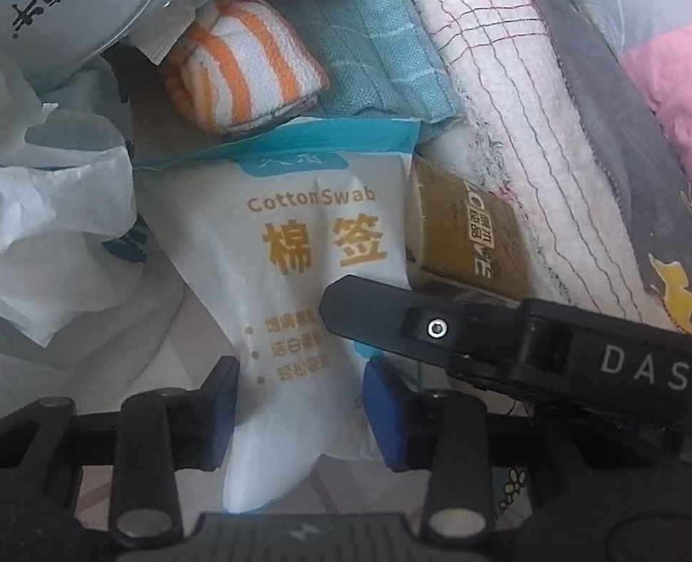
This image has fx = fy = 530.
**I'd like the distance from the camera to pixel (266, 453). Report lengths in inches.**
About 5.8 in

**I'd like the distance from the camera to pixel (8, 0). Report lengths in inches.**
About 3.7 in

**I'd like the distance from the camera to pixel (79, 344). Report lengths in inches.**
About 5.2 in

**I'd like the distance from the camera to pixel (22, 208). Report lengths in inches.**
About 3.4 in

**I'd like the distance from the camera to pixel (345, 324). Report lengths in inches.**
About 5.7 in

**I'd like the distance from the camera to pixel (360, 174). Report lengths in inches.**
About 6.9 in

**Please tell me the depth of pixel (60, 270) as seen from the camera. Report lengths in inches.**
About 4.2 in

